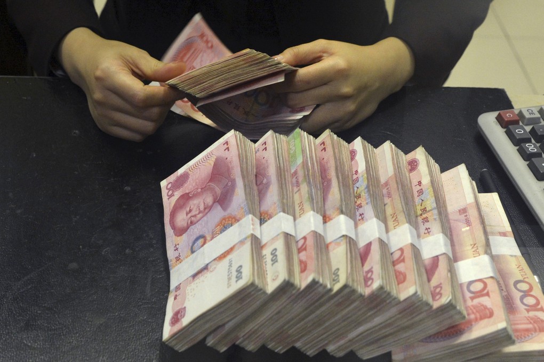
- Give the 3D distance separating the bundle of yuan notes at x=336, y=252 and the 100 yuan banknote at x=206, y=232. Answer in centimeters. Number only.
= 9.6
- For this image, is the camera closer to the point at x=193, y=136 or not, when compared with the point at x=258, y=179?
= no
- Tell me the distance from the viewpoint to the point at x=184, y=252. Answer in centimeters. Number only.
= 49.8
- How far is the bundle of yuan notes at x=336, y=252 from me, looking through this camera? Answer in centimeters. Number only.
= 45.3
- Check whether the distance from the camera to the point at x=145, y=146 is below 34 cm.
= no
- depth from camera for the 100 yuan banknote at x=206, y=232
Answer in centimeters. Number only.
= 49.6
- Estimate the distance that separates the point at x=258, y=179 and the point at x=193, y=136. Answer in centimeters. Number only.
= 12.7
